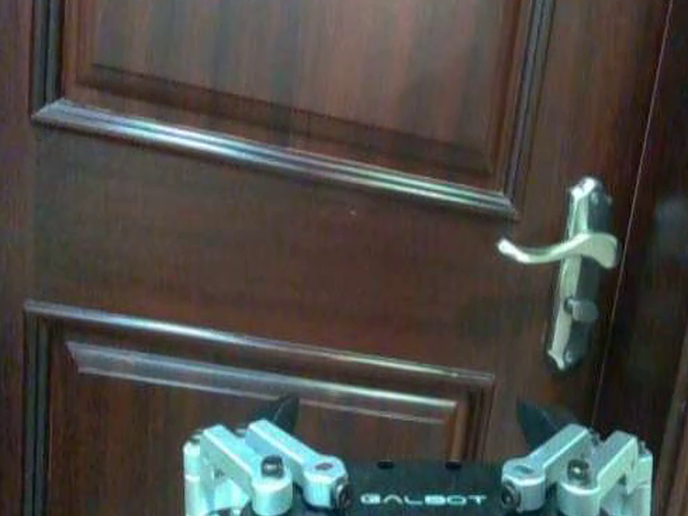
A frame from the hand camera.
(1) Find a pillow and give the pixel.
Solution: not in view
(2) How far away from the viewer does the point at [553, 258] sit?
Solution: approximately 42.5 cm
(3) More than 30 cm between the camera and the point at [161, 482]? Return a boolean.
Solution: true
(4) Depth to the silver lever handle, please.
Solution: approximately 45.4 cm
